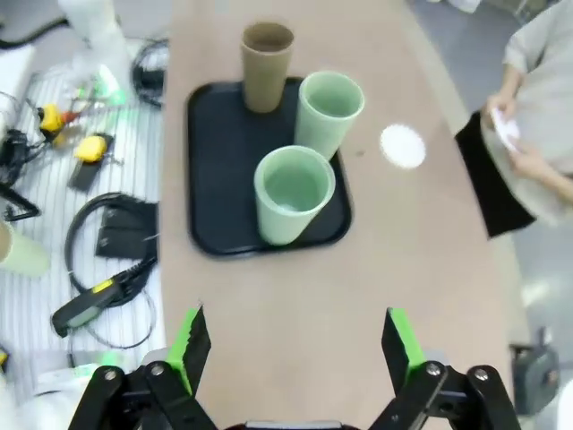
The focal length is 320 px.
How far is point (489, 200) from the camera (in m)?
0.755
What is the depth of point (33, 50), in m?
0.671
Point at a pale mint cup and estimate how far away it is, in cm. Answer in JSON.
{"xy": [331, 98], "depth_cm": 46.2}
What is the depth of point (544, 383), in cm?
97.1
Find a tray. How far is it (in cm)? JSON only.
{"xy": [229, 138], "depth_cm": 54.7}
